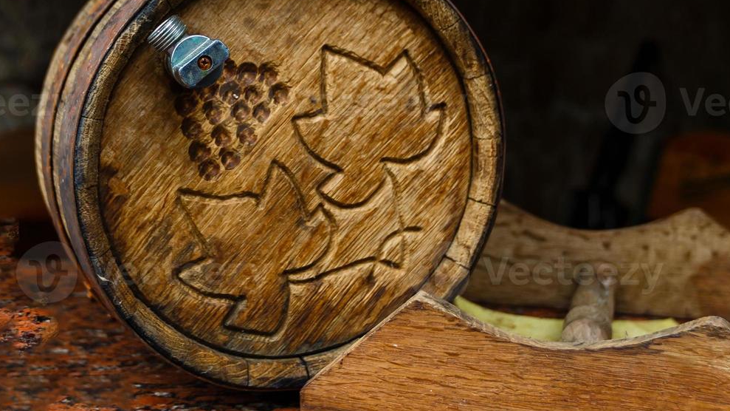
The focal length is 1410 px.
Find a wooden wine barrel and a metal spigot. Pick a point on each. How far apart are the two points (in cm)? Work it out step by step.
Wooden wine barrel: at (271, 151), depth ≈ 72.8 cm
Metal spigot: at (189, 54), depth ≈ 68.3 cm
Difference across the image ≈ 5.8 cm
Depth difference = 72.8 − 68.3 = 4.5 cm
Distance = √(difference across the image² + depth difference²) = √(5.8² + 4.5²) = 7.3 cm
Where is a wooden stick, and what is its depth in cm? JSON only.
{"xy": [592, 306], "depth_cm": 82.6}
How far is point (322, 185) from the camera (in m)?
0.740
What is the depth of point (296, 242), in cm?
73.5
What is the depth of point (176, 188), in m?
0.707
